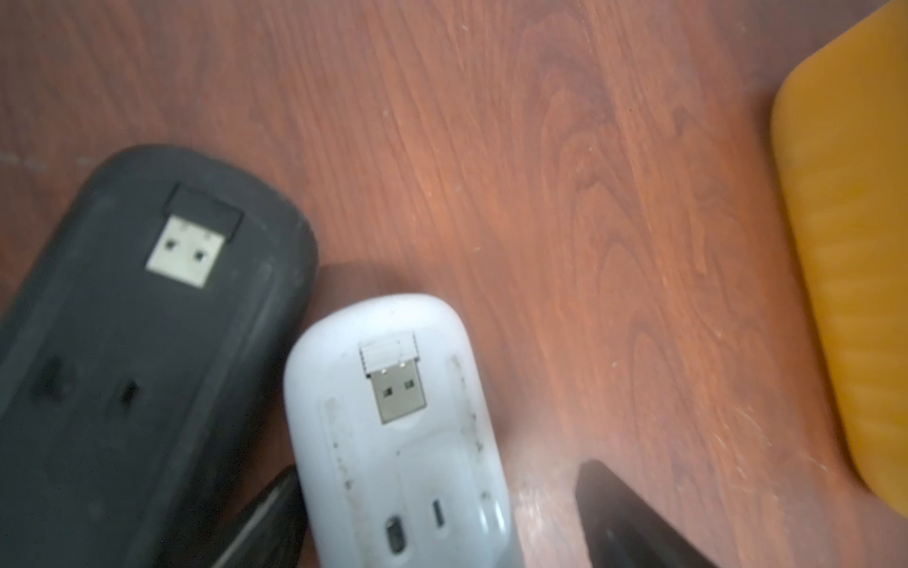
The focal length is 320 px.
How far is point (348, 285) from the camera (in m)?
0.107
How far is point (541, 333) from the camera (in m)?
0.125
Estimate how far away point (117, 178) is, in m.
0.076
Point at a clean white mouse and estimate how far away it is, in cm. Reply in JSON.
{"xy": [395, 448], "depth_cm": 8.0}
